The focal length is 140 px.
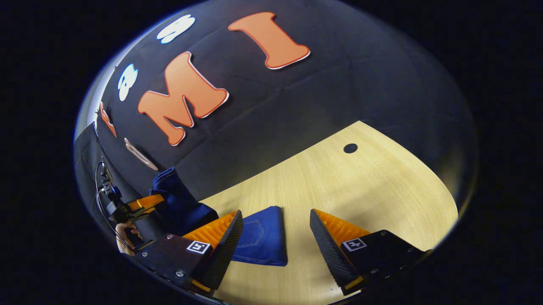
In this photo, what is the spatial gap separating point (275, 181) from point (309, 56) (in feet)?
1.788

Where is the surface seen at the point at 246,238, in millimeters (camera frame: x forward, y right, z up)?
(312, -73, -264)

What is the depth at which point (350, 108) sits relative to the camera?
1.502ft

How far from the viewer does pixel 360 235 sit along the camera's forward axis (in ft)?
0.247

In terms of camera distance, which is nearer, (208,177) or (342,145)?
(342,145)

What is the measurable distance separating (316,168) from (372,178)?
0.204 meters

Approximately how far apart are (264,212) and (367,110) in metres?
0.603

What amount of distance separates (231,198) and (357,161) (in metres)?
0.559

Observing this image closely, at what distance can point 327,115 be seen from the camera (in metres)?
0.481

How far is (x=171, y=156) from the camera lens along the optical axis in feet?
1.717

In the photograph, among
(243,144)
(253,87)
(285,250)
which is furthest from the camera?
(243,144)

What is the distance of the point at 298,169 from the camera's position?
0.507m

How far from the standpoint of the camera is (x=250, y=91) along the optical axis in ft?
1.319

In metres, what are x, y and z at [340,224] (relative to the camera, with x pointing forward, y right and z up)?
(0.099, 0.063, -0.072)

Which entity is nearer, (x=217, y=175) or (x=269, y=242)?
(x=269, y=242)

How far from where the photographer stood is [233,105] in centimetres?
42.8

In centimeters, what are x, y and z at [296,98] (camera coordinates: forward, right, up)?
(43.1, 8.4, 22.7)

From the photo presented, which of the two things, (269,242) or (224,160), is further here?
(224,160)

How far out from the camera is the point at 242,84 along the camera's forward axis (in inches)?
15.04

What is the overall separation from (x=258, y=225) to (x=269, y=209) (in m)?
0.061

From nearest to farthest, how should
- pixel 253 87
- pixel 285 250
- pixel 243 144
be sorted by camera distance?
pixel 285 250
pixel 253 87
pixel 243 144

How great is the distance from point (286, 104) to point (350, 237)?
46.2 centimetres

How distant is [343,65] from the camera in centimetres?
33.9
